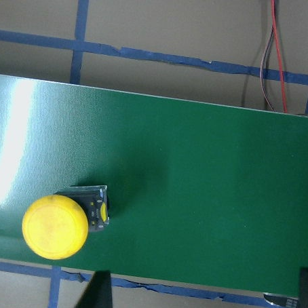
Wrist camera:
The yellow button @ column 54, row 226 — depth?
202 millimeters.
how much left or right till im lined up with the yellow button @ column 54, row 226
Left by 93 millimeters.
